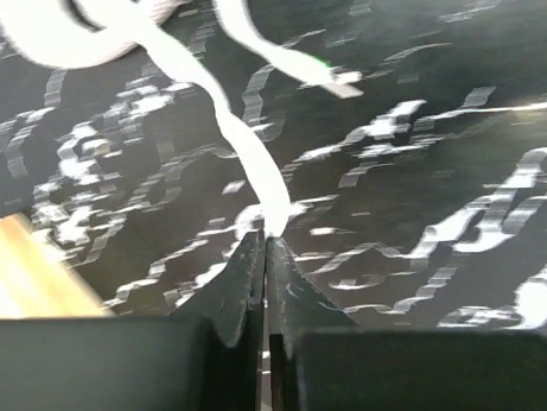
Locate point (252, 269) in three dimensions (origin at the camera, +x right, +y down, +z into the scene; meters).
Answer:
(-0.005, 0.015, 0.109)

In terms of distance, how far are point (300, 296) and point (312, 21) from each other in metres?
0.174

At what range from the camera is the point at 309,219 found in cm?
27.5

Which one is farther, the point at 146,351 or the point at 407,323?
the point at 407,323

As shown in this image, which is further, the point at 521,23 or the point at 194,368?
the point at 521,23

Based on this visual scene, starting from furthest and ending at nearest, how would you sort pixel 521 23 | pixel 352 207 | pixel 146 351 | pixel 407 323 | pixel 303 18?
pixel 407 323 > pixel 352 207 > pixel 303 18 > pixel 521 23 > pixel 146 351

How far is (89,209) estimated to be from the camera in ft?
1.073

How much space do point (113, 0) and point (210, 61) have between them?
60 mm

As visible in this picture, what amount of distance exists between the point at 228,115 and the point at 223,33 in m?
0.045

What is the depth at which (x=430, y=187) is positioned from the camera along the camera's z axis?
0.244m

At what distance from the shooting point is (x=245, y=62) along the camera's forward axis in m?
0.247

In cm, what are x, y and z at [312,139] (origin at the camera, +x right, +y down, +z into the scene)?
(2.2, -3.6, 25.3)

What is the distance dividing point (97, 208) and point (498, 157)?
10.05 inches

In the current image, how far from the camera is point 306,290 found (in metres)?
0.099

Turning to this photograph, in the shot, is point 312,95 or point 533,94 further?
point 312,95

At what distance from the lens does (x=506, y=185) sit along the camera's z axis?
23.1 cm

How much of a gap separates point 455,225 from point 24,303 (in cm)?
28.9

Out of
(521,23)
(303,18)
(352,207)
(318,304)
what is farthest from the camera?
(352,207)

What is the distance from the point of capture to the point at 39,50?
9.49 inches

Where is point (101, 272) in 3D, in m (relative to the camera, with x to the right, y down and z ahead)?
(-0.129, 0.050, 0.350)

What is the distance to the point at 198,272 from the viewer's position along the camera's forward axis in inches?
12.54

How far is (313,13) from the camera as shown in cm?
22.6

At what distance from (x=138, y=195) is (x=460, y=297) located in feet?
0.689
